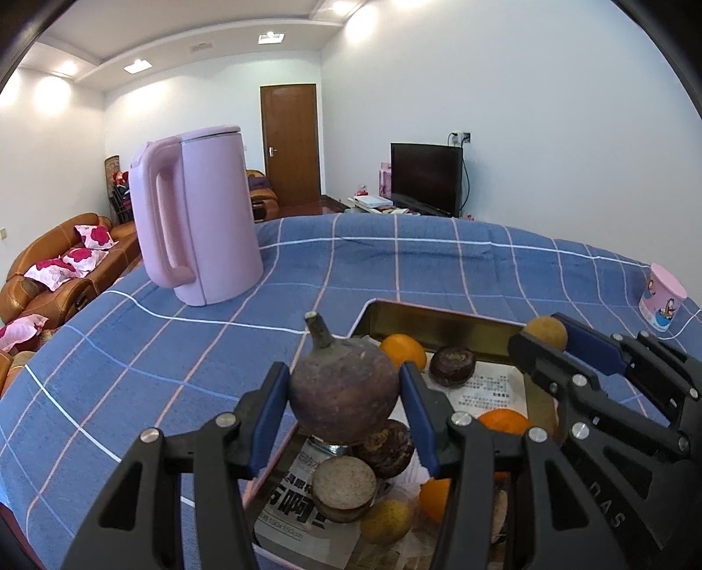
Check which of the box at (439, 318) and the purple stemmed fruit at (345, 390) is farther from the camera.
the box
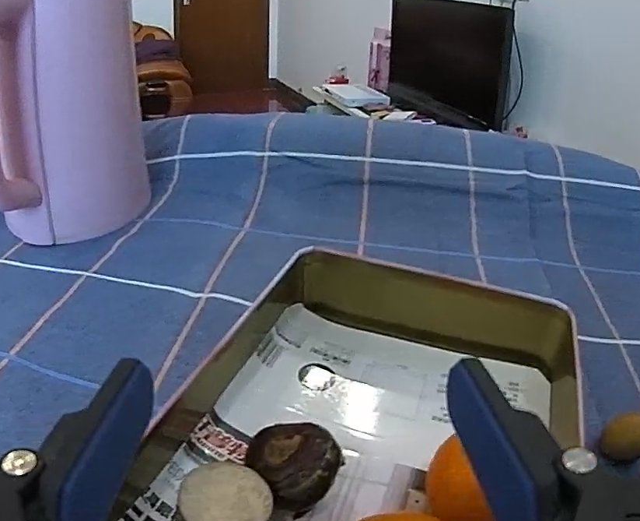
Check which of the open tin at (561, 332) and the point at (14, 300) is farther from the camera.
the point at (14, 300)
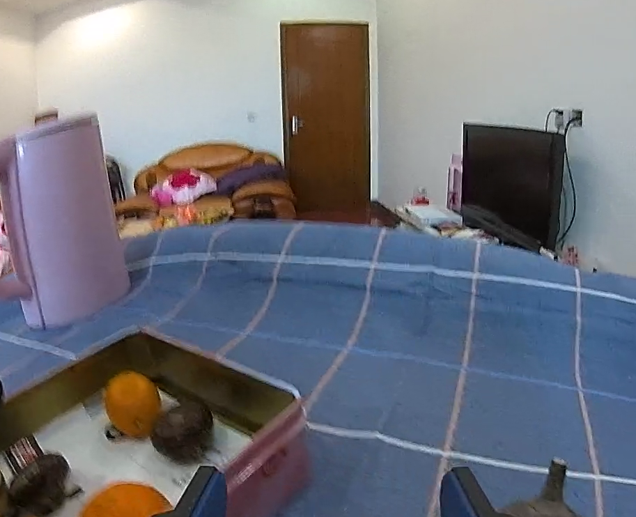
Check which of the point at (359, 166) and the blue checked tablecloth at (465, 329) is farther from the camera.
the point at (359, 166)
